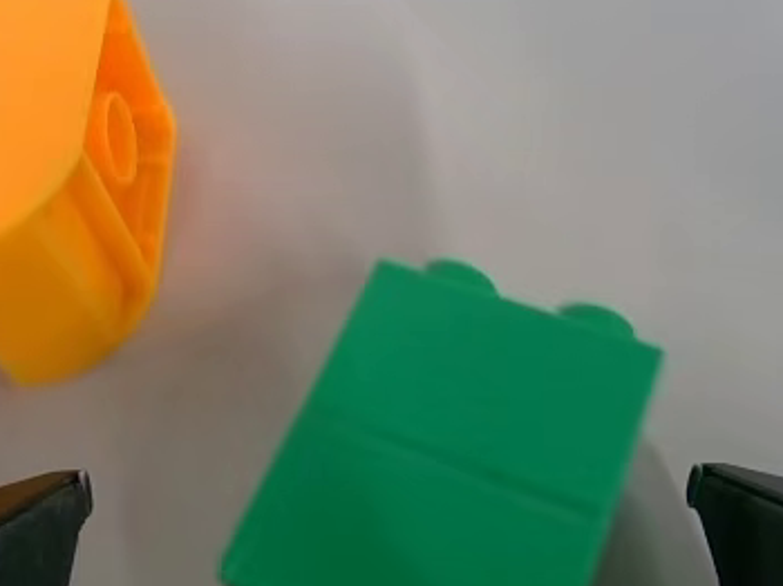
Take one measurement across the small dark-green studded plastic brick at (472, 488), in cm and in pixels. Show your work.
Physical span ≈ 3.2 cm
Endpoints: (302, 408), (602, 549)
Span in the image = √((602 − 302)² + (549 − 408)²) = 331 px
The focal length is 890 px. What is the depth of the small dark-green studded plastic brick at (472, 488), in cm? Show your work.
Distance from the camera = focal length × physical span ÷ span in the image = 890 × 3.2 ÷ 331 = 8.6 cm
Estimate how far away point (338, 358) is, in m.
0.092
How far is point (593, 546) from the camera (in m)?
0.083
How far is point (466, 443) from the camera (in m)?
0.087
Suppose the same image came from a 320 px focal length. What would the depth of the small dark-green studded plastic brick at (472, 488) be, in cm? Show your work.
Distance from the camera = focal length × physical span ÷ span in the image = 320 × 3.2 ÷ 331 = 3.1 cm
